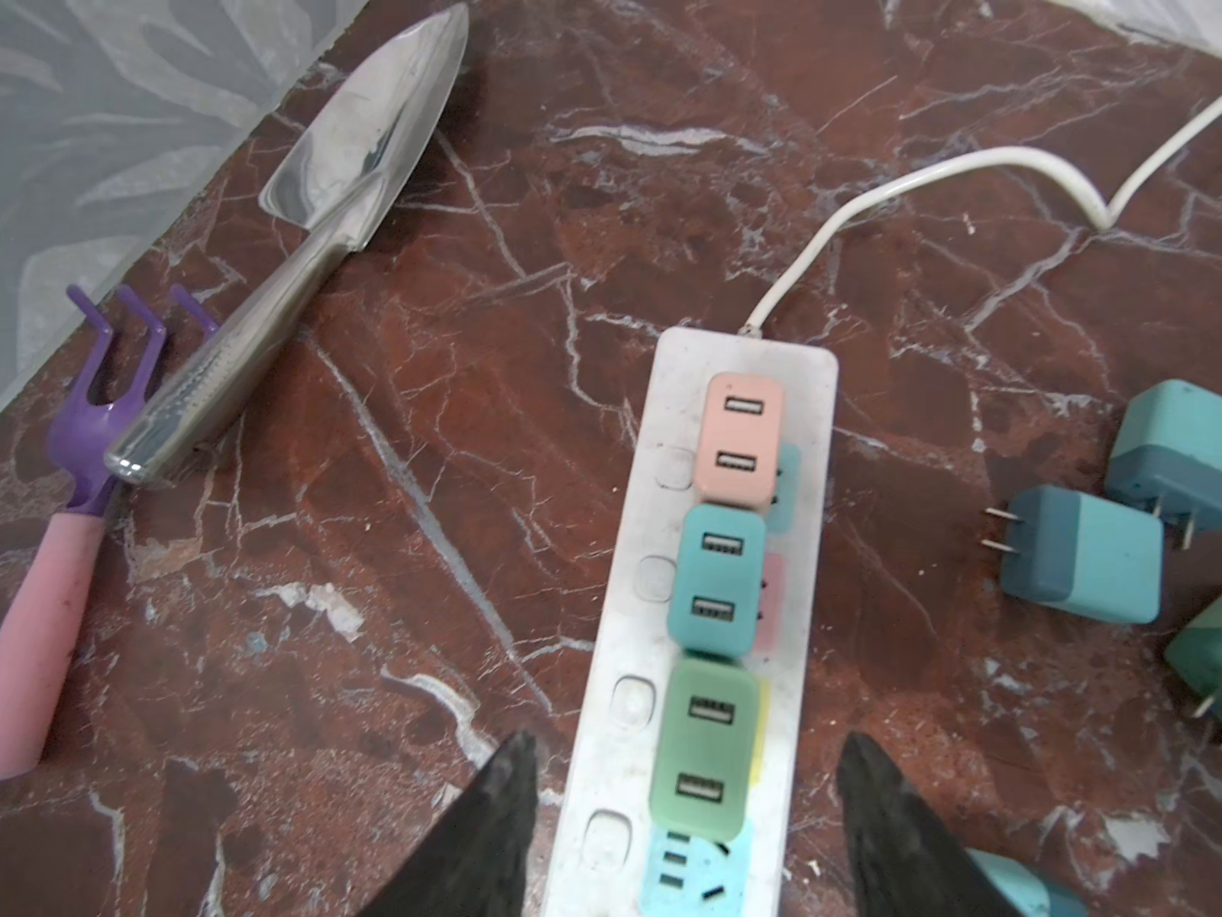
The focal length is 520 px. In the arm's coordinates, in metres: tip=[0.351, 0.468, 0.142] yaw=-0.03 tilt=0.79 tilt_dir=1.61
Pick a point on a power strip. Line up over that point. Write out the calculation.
Power strip: pixel (626, 633)
Spot straight below the gripper: (699, 721)
Gap right in the picture ≈ -0.030 m
Gap up in the picture ≈ 0.022 m
Picture right, in the arm's axes = (cos(yaw), sin(yaw)) = (cos(-0.03), sin(-0.03)) = (1.000, -0.030)
Picture up, in the arm's axes = (-sin(yaw), cos(yaw)) = (0.030, 1.000)
Move = gap right × picture right + gap up × picture up = -0.030 × (1.000, -0.030) + 0.022 × (0.030, 1.000) = (-0.029, 0.023) m
Goal = tip + move = (0.351, 0.468) + (-0.029, 0.023) = (0.322, 0.491) m
Distance to move = √((-0.029)² + 0.023²) = 0.037 m
Lined up before moving (within 0.02 m)? 0.037 ≥ 0.02, so no
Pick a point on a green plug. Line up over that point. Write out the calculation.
Green plug: pixel (703, 752)
Spot straight below the gripper: (699, 721)
Gap right in the picture ≈ 0.001 m
Gap up in the picture ≈ -0.008 m
Picture right, in the arm's axes = (cos(yaw), sin(yaw)) = (cos(-0.03), sin(-0.03)) = (1.000, -0.030)
Picture up, in the arm's axes = (-sin(yaw), cos(yaw)) = (0.030, 1.000)
Move = gap right × picture right + gap up × picture up = 0.001 × (1.000, -0.030) + (-0.008) × (0.030, 1.000) = (0.001, -0.008) m
Goal = tip + move = (0.351, 0.468) + (0.001, -0.008) = (0.352, 0.460) m
Distance to move = √(0.001² + (-0.008)²) = 0.008 m
Lined up before moving (within 0.02 m)? 0.008 < 0.02, so yes
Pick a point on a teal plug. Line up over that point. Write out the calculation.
Teal plug: pixel (719, 578)
Spot straight below the gripper: (699, 721)
Gap right in the picture ≈ 0.006 m
Gap up in the picture ≈ 0.036 m
Picture right, in the arm's axes = (cos(yaw), sin(yaw)) = (cos(-0.03), sin(-0.03)) = (1.000, -0.030)
Picture up, in the arm's axes = (-sin(yaw), cos(yaw)) = (0.030, 1.000)
Move = gap right × picture right + gap up × picture up = 0.006 × (1.000, -0.030) + 0.036 × (0.030, 1.000) = (0.007, 0.036) m
Goal = tip + move = (0.351, 0.468) + (0.007, 0.036) = (0.358, 0.504) m
Distance to move = √(0.007² + 0.036²) = 0.037 m
Lined up before moving (within 0.02 m)? 0.037 ≥ 0.02, so no
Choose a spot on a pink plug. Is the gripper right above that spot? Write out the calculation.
Pink plug: pixel (741, 442)
Spot straight below the gripper: (699, 721)
Gap right in the picture ≈ 0.014 m
Gap up in the picture ≈ 0.075 m
Picture right, in the arm's axes = (cos(yaw), sin(yaw)) = (cos(-0.03), sin(-0.03)) = (1.000, -0.030)
Picture up, in the arm's axes = (-sin(yaw), cos(yaw)) = (0.030, 1.000)
Move = gap right × picture right + gap up × picture up = 0.014 × (1.000, -0.030) + 0.075 × (0.030, 1.000) = (0.016, 0.075) m
Goal = tip + move = (0.351, 0.468) + (0.016, 0.075) = (0.367, 0.543) m
Distance to move = √(0.016² + 0.075²) = 0.077 m
Lined up (within 0.02 m)? 0.077 ≥ 0.02, so no
